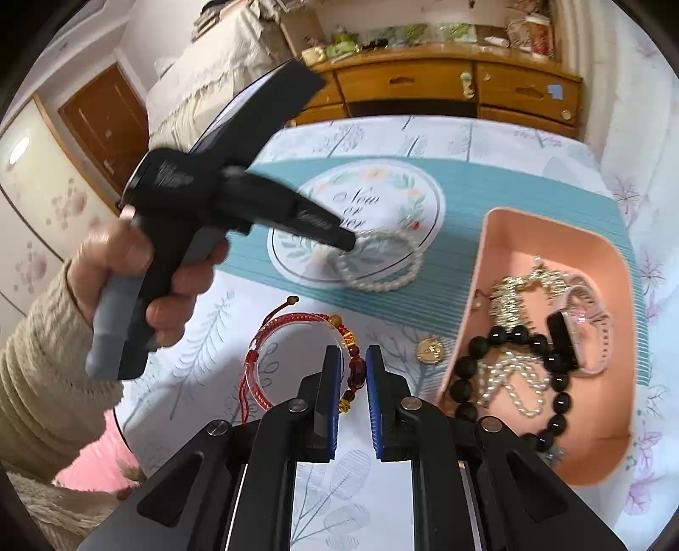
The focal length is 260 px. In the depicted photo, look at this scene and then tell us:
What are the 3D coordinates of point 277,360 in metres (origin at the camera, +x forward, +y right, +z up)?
(0.201, -0.059, -0.056)

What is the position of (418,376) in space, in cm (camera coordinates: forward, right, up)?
(16.5, 4.6, -5.7)

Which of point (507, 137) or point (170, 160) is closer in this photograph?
point (170, 160)

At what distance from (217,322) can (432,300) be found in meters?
0.208

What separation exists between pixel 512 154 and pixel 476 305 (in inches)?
9.60

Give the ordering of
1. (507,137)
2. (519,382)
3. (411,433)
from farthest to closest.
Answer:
(507,137), (519,382), (411,433)

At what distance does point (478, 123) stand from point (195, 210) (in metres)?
0.431

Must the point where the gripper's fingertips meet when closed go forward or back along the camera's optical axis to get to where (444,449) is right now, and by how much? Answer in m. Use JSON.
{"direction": "back", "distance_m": 0.072}

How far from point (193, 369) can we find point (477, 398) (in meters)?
0.252

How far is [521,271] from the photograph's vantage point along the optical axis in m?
0.175

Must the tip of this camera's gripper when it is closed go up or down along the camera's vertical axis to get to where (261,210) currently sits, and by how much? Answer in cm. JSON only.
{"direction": "up", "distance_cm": 7.2}

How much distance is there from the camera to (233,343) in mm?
223

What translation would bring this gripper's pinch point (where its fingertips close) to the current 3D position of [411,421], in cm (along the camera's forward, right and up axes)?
(-5.7, 1.8, -0.4)

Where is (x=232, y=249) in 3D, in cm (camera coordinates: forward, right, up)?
(30.2, -14.9, 5.5)

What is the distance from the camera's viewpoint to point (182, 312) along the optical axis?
0.391ft

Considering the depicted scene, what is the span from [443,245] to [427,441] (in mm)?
184

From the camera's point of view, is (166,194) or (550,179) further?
(550,179)

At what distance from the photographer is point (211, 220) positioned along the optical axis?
0.330 feet

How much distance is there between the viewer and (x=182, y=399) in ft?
0.675

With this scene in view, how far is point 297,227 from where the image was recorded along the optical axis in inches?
5.18

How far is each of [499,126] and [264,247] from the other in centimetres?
40.1

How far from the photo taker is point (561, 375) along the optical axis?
118 millimetres

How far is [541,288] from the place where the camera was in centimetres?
16.3

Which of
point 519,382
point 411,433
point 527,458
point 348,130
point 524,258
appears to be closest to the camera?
point 527,458

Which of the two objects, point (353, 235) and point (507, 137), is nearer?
point (353, 235)

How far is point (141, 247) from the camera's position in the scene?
3.48 inches

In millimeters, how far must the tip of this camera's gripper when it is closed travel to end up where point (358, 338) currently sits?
63
